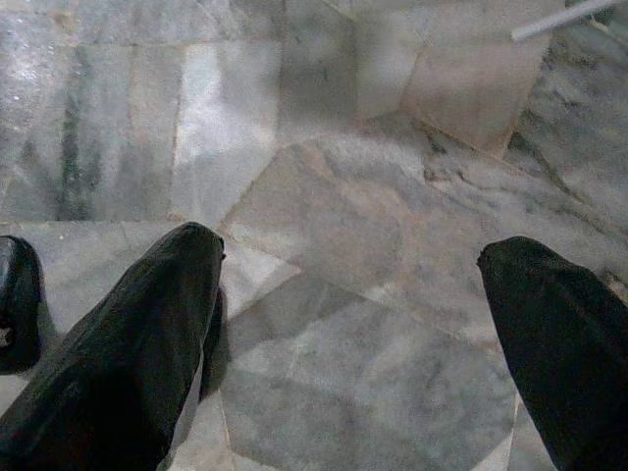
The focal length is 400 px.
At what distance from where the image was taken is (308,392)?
635 millimetres

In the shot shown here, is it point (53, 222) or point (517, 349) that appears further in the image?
point (53, 222)

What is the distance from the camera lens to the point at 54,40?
570 millimetres

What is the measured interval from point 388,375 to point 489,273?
0.61 m

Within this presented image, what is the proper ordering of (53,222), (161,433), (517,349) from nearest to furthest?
(161,433) → (517,349) → (53,222)

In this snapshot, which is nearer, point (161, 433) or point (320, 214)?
point (161, 433)

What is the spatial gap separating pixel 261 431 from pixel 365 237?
34.6 centimetres

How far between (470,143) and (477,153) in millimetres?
21

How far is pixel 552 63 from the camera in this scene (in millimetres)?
715

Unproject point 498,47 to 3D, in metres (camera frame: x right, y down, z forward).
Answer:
(0.323, -0.319, 0.693)

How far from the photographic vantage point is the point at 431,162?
0.67 metres

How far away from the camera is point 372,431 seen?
65.6cm

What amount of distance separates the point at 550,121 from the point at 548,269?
77.3cm

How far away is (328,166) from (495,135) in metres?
0.30

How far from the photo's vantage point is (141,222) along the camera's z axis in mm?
594

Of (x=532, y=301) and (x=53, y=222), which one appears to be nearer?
(x=532, y=301)

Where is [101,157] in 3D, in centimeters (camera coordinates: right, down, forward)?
(-31.2, -10.7, 58.5)

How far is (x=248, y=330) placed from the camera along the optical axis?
2.015 feet

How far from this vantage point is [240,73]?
0.62m

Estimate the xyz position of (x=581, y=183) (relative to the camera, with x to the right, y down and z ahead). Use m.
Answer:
(0.494, -0.086, 0.733)

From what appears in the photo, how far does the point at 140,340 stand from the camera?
61 mm

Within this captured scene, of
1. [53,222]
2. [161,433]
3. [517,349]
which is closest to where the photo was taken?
[161,433]

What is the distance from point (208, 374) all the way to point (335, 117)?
1.467 feet
